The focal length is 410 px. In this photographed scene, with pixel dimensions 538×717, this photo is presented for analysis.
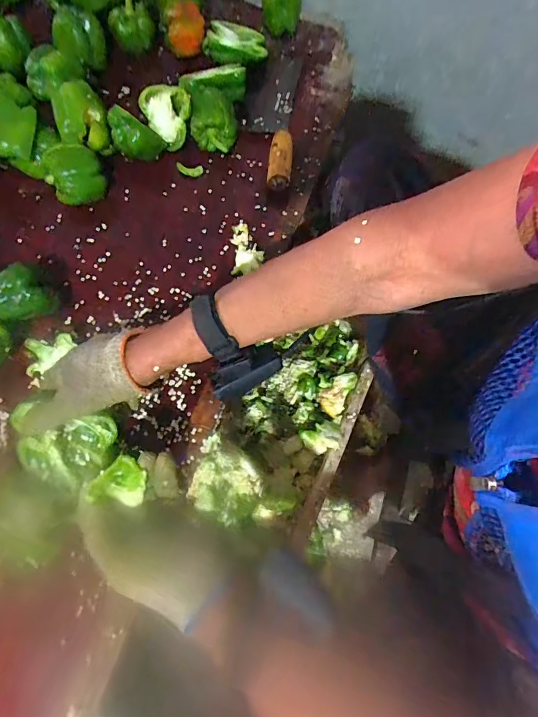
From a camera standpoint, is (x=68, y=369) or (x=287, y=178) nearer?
(x=68, y=369)

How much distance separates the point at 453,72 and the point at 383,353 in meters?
0.483

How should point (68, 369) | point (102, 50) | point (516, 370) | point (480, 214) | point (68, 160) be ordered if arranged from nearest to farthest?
point (480, 214), point (516, 370), point (68, 369), point (68, 160), point (102, 50)

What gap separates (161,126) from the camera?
1.747 ft

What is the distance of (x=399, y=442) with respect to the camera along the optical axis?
75.5cm

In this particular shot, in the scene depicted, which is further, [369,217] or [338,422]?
[338,422]

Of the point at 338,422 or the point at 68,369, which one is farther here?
the point at 338,422

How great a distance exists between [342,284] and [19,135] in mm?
481

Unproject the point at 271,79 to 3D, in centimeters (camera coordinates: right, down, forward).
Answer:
(0.3, -39.3, 57.3)

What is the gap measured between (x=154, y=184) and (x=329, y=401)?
371 millimetres

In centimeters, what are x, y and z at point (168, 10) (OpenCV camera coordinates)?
(-13.9, -47.8, 55.9)

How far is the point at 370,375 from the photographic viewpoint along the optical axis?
54.5 centimetres

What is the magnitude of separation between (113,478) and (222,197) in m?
0.372

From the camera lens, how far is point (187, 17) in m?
0.553

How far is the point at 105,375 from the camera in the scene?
1.198 ft

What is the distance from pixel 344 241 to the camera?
0.298 m

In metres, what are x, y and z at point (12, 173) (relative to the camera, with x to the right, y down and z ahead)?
(-0.340, -0.245, 0.540)

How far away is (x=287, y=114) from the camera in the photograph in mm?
561

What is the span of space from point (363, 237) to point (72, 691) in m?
0.459

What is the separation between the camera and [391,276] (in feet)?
0.975

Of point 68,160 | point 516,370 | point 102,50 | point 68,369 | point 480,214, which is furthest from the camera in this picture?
point 102,50

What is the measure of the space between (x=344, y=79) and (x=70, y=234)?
1.431 ft

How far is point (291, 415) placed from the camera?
1.887 ft
